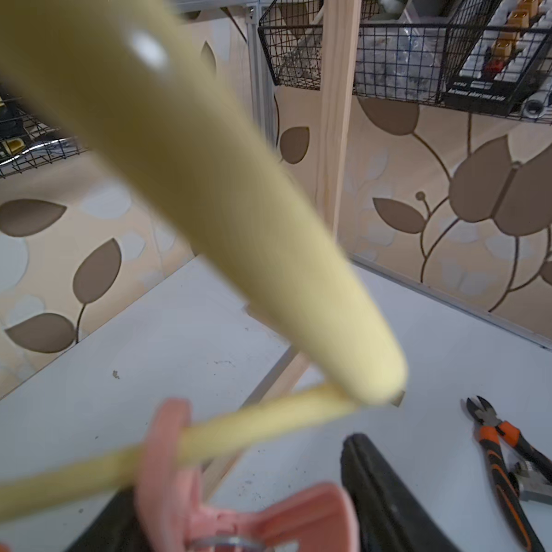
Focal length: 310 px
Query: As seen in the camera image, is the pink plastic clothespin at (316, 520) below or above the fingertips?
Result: The pink plastic clothespin at (316, 520) appears below the fingertips in the camera image.
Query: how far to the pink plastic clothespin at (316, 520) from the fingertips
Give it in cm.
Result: Estimated at 2.2 cm.
